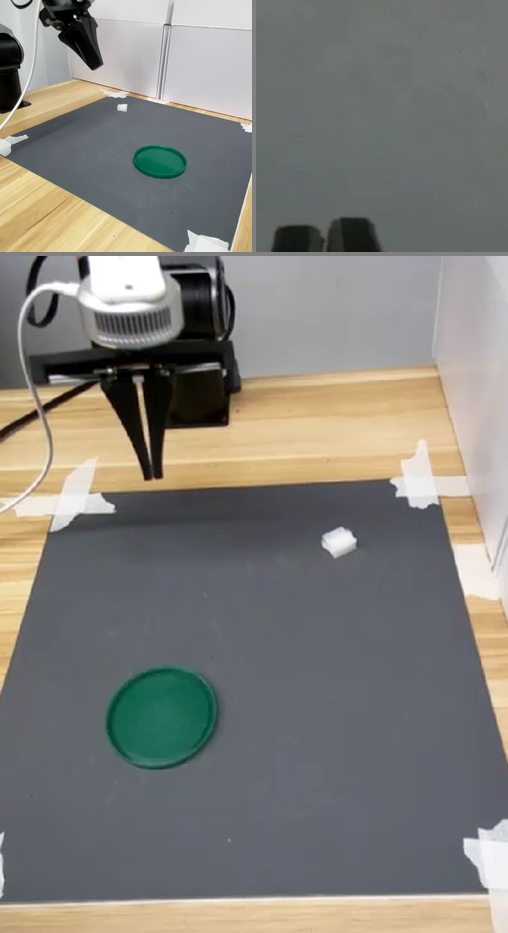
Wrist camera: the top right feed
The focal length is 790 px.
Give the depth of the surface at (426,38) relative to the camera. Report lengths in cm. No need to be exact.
27 cm.
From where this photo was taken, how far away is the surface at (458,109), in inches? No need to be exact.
11 in.
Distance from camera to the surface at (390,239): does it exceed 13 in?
No.
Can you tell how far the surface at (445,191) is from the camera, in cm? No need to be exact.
27 cm.
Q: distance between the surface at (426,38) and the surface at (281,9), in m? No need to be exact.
0.05 m.
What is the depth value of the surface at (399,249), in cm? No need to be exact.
26 cm.
